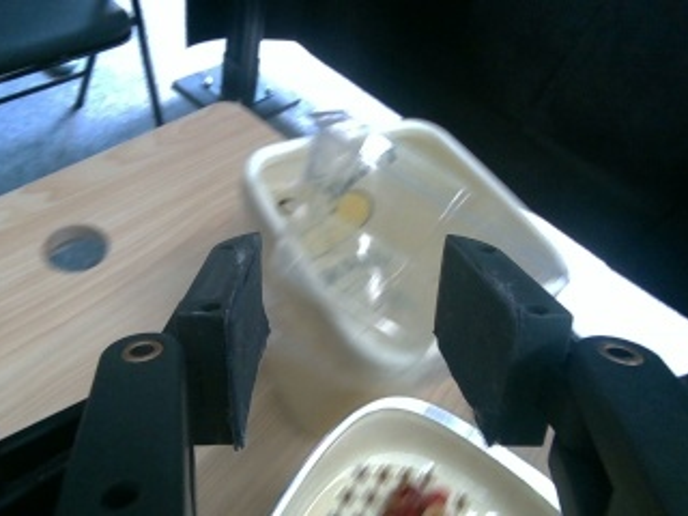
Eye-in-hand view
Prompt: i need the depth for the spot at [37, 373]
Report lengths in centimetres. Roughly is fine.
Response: 30 cm

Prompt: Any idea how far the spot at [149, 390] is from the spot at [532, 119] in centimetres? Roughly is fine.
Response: 120 cm

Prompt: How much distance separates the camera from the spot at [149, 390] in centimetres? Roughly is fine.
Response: 6 cm

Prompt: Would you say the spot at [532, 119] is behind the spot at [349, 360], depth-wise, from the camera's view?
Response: yes

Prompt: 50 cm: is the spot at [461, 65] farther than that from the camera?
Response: yes

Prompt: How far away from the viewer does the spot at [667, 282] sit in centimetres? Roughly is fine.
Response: 112 cm

